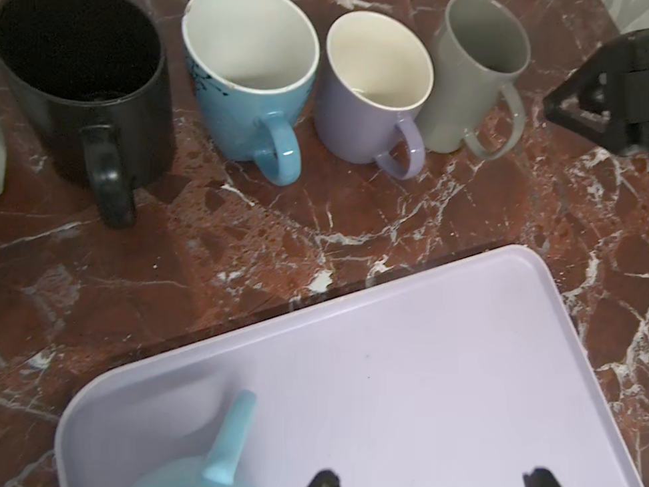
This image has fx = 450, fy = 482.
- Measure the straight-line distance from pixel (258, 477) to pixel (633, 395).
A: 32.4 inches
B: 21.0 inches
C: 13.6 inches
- C
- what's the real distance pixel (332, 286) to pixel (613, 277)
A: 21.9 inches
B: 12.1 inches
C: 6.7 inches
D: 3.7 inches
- B
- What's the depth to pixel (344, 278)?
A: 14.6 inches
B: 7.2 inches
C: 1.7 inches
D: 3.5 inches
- A
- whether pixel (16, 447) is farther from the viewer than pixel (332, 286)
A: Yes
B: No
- B
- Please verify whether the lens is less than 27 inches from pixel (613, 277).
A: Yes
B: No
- A
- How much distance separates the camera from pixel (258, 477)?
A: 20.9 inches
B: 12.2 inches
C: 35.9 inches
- B
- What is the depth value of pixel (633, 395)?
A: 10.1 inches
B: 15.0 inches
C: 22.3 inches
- B
